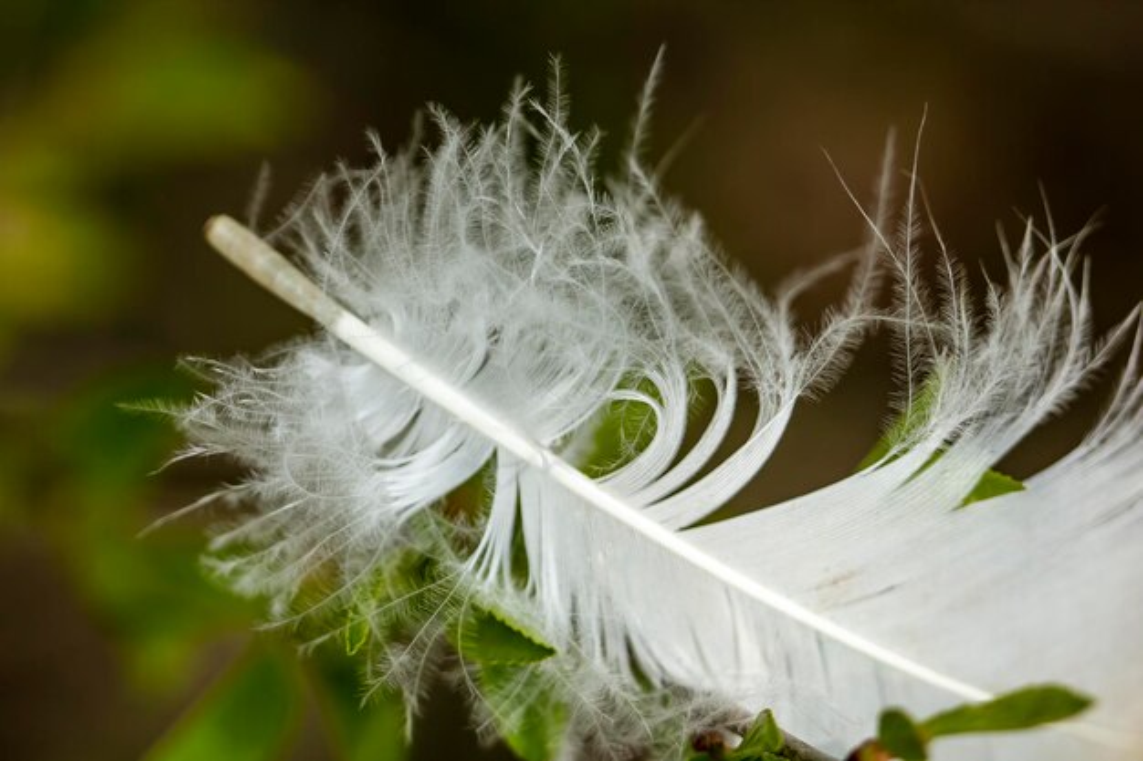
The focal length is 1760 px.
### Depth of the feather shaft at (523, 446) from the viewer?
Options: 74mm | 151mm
151mm

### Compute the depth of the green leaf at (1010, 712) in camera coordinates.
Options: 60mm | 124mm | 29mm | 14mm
124mm

